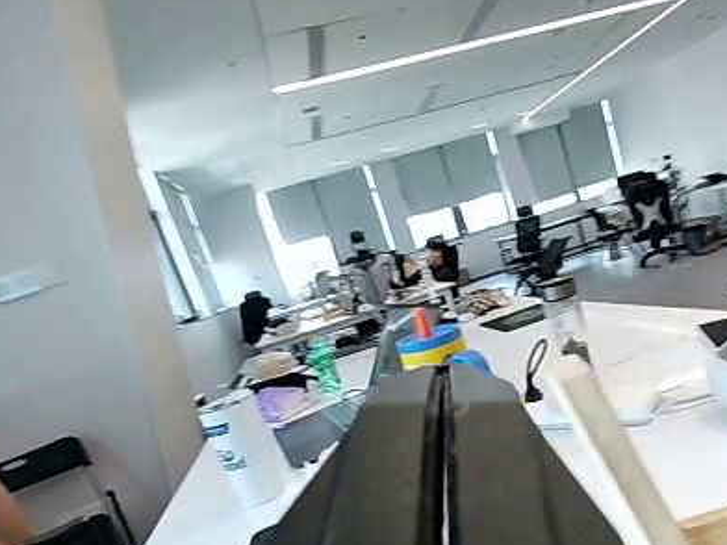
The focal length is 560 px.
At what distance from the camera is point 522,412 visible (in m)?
0.073

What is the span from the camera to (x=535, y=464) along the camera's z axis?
2.51 inches

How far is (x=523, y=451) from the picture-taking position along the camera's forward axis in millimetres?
66

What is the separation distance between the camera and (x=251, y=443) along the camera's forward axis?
75.4cm

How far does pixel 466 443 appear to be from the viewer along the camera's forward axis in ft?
0.223

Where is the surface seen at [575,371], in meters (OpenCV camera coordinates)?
(0.072, 0.034, 0.182)

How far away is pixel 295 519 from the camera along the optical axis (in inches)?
2.47

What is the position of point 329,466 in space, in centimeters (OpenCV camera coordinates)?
(-0.4, 2.4, 6.8)

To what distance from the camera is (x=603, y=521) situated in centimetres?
5.7

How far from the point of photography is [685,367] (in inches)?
28.35

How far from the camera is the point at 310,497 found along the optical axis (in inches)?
2.55
